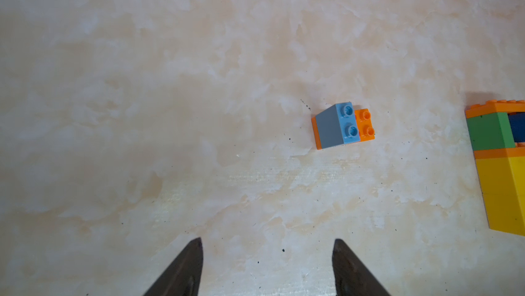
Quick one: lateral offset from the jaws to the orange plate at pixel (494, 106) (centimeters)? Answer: right by 26.4 cm
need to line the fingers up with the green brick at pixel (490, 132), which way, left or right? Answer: right
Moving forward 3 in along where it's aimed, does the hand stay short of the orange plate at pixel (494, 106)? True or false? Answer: true
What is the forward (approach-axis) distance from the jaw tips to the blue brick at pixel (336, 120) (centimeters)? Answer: around 9.6 cm
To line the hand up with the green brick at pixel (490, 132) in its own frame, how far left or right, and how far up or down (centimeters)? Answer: right by 26.3 cm, then down by 2.4 cm
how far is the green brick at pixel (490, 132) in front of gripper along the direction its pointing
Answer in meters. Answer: around 0.153 m
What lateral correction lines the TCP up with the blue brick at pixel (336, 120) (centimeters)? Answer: right by 5.8 cm
